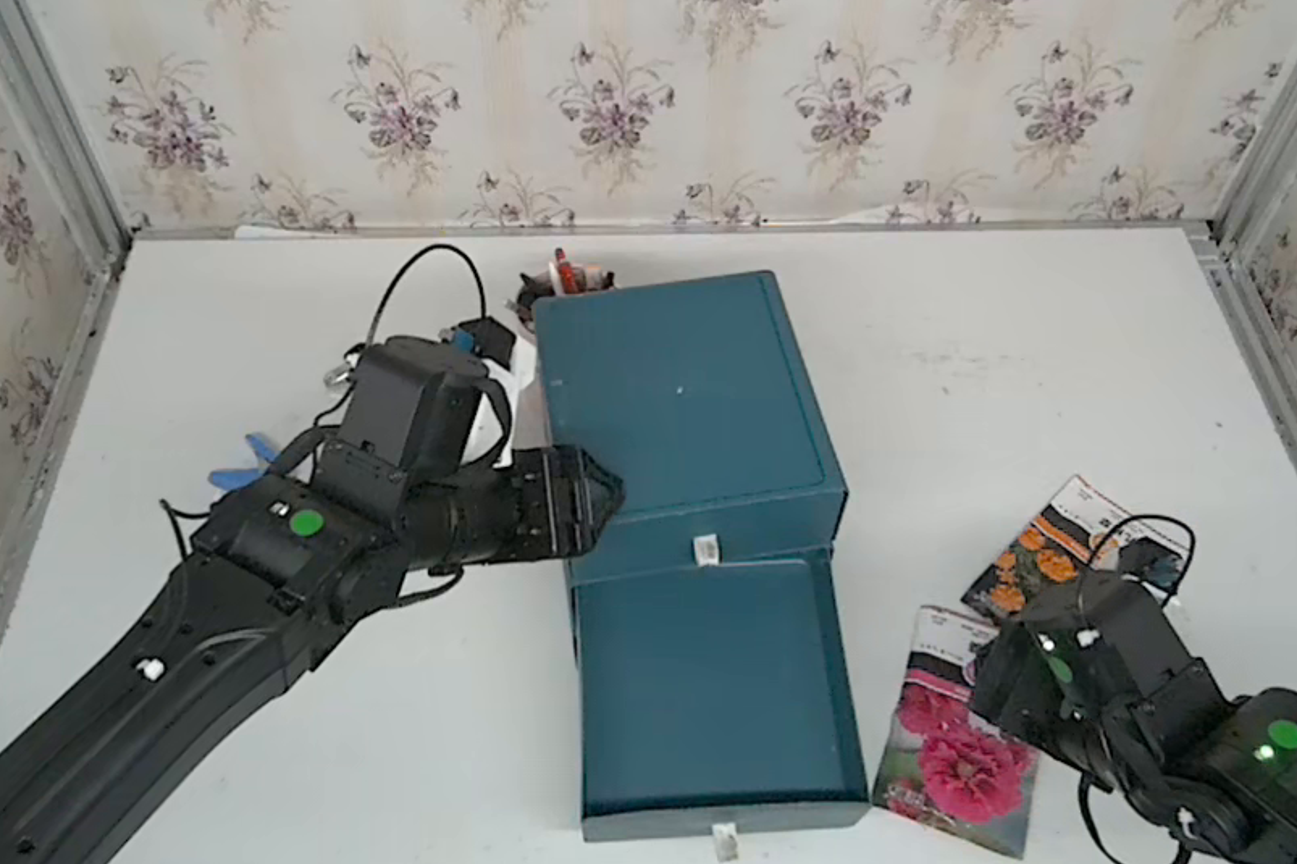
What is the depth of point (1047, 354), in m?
1.135
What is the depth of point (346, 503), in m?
0.591
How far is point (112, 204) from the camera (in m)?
1.210
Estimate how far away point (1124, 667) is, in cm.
60.0
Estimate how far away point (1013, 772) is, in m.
0.866
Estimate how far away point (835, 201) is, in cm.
124.8
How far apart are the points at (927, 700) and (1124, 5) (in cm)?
65.5
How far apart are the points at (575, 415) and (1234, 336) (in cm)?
73.2
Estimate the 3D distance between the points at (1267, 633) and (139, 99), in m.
1.105
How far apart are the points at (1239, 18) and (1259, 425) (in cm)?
37.7
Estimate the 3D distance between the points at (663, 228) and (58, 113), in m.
0.600
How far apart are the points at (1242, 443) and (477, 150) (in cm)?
77.8
